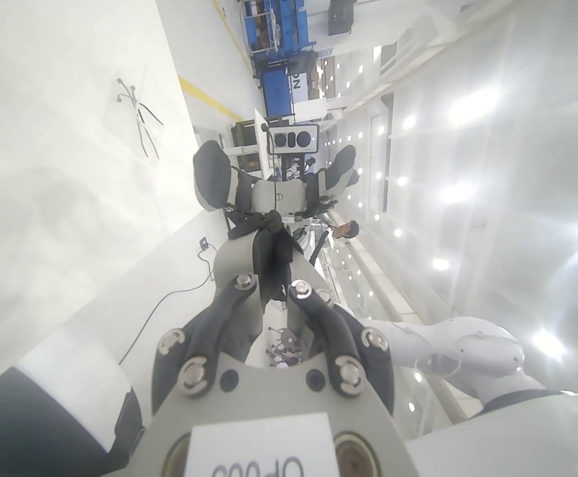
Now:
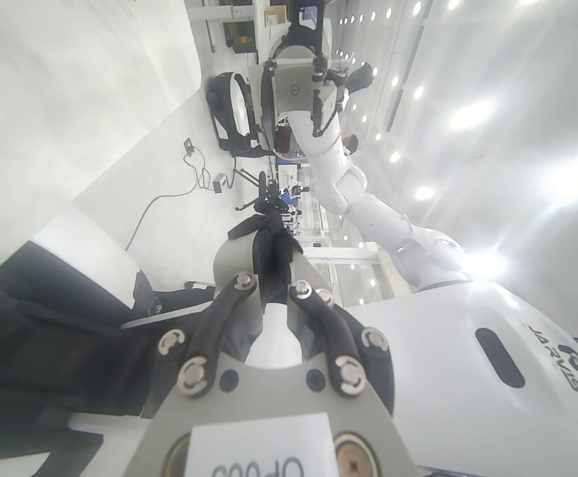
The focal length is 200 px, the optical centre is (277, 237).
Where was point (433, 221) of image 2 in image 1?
[462, 292]
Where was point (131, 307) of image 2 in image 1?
[108, 449]
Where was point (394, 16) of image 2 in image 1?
[365, 136]
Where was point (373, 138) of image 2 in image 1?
[372, 219]
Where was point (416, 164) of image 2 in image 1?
[421, 237]
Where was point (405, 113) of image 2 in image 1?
[396, 197]
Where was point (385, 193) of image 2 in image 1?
[399, 267]
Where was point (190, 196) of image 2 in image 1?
[201, 289]
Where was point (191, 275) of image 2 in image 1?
hidden
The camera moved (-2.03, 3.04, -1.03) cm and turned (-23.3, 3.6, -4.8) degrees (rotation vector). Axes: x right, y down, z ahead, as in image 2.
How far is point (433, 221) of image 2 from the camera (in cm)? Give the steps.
In image 1: (462, 292)
Lens distortion: small
Corrected for the turn = (462, 292) rotated by (23.3, -3.6, 4.8) degrees = (432, 222)
Disparity in x = 432 - 433 = -1 px, too small to triangulate
Depth: about 454.5 cm
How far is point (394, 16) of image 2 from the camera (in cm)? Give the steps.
In image 1: (365, 136)
Lens distortion: small
Corrected for the turn = (365, 136) rotated by (23.3, -3.6, 4.8) degrees = (394, 17)
Disparity in y = 17 - 16 = 1 px, too small to triangulate
Depth: about 453.9 cm
